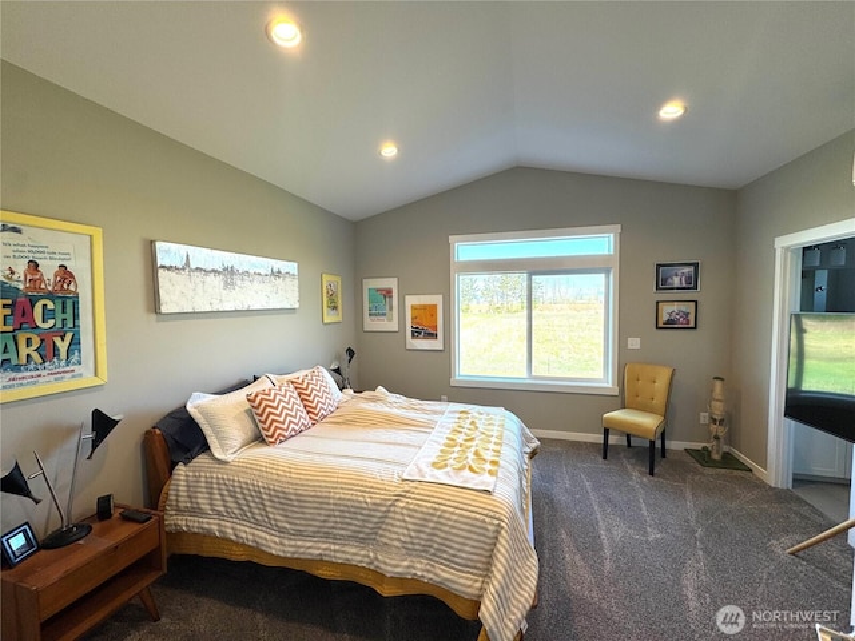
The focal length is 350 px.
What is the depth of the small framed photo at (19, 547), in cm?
146.5
